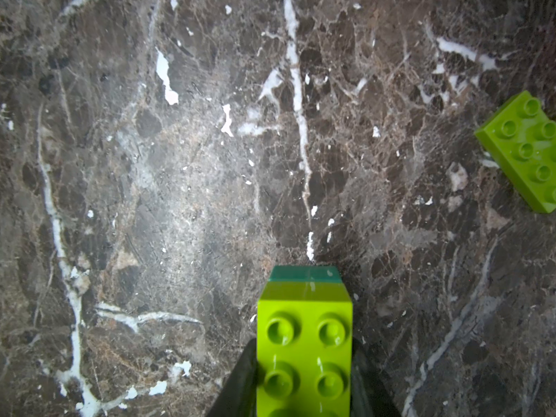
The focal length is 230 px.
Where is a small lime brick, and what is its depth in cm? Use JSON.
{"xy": [305, 309], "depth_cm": 7.9}
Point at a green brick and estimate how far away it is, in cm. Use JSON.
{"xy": [520, 136], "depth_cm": 13.8}
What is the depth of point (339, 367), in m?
0.077
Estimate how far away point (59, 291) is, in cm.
16.0
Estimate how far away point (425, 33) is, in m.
0.142
